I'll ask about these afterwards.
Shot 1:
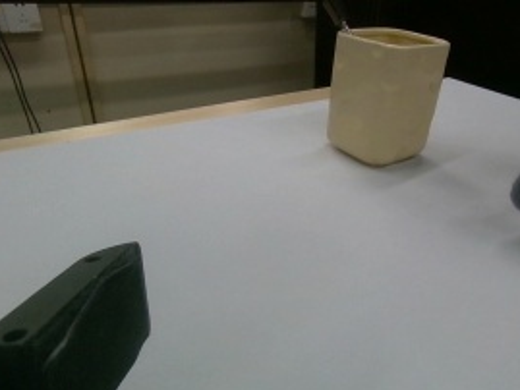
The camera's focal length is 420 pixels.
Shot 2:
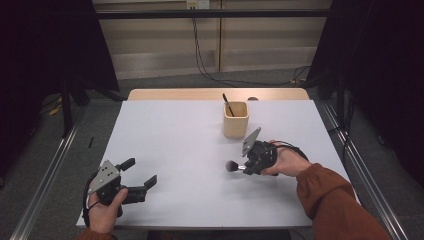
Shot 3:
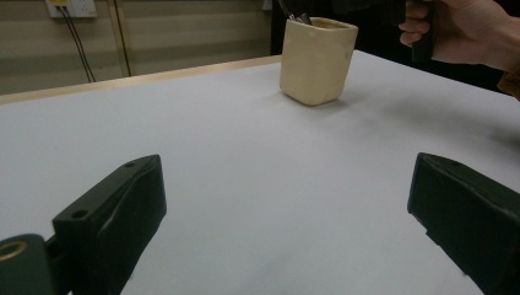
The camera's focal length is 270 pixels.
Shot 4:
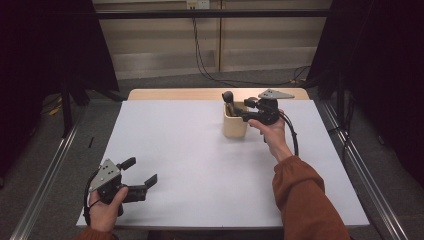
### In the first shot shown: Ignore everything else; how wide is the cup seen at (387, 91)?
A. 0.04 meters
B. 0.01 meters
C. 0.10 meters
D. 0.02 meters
C

